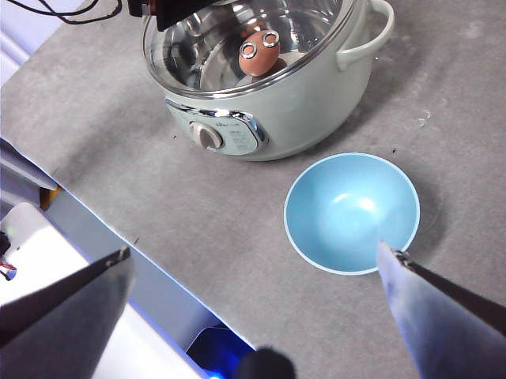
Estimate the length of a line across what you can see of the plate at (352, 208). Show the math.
Real size ≈ 12.1 cm
Opposite edges: (296, 251), (404, 174)
Size in pixels = sqrt((404 - 296)^2 + (251 - 174)^2) = 133 px
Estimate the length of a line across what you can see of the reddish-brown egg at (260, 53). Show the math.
Real size ≈ 4.8 cm
Opposite edges: (239, 53), (279, 53)
Size in pixels = 279 - 239 = 40 px
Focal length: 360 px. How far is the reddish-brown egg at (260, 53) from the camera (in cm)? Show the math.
Depth = focal length * real size / size in pixels = 360 * 4.8 / 40 = 43.2 cm
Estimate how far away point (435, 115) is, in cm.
39.9
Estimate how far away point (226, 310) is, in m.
0.38
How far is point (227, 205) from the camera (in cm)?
43.6
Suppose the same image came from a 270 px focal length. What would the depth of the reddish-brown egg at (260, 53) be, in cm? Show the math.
Depth = focal length * real size / size in pixels = 270 * 4.8 / 40 = 32.4 cm
